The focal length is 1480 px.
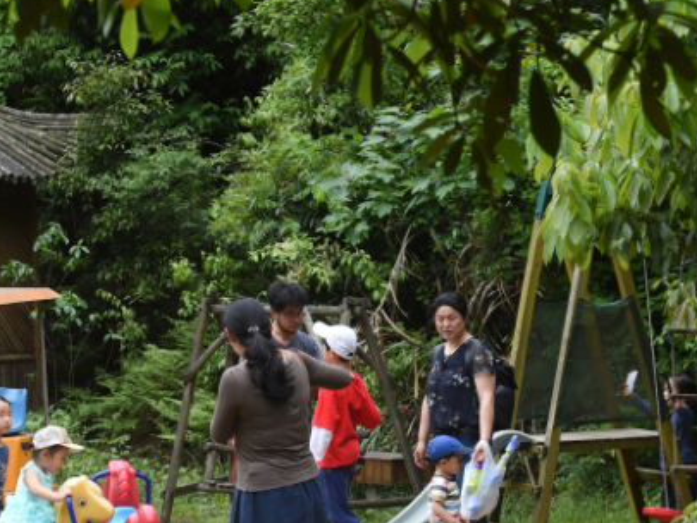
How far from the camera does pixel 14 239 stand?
54.2 feet

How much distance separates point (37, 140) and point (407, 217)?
207 inches

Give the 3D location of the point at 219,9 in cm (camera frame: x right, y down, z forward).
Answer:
(-165, -323, 1885)

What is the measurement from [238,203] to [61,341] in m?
4.00

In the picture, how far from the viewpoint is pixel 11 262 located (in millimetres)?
15750

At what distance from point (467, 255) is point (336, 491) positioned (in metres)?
4.68

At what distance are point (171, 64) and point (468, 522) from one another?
10.8 m

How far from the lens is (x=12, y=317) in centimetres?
1647

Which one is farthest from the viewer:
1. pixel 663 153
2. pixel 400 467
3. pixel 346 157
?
pixel 346 157

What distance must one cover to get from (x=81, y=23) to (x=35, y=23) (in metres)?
16.4

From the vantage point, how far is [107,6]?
3.30m

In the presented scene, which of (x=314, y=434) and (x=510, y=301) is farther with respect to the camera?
(x=510, y=301)

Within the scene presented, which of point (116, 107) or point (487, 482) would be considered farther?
point (116, 107)

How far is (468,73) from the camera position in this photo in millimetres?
3236

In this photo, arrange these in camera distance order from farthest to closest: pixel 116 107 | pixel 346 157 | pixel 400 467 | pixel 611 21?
1. pixel 116 107
2. pixel 346 157
3. pixel 400 467
4. pixel 611 21

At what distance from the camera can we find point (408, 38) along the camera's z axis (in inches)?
146

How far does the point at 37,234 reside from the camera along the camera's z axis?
1669cm

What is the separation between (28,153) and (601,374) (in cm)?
813

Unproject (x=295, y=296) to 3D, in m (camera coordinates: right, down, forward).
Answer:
(-0.25, 0.16, 6.81)

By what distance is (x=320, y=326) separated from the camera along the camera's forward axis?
8998 mm

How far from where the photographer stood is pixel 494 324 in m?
13.4

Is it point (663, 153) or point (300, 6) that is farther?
point (300, 6)

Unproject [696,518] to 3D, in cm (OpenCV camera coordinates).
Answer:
(167, 124, 733)
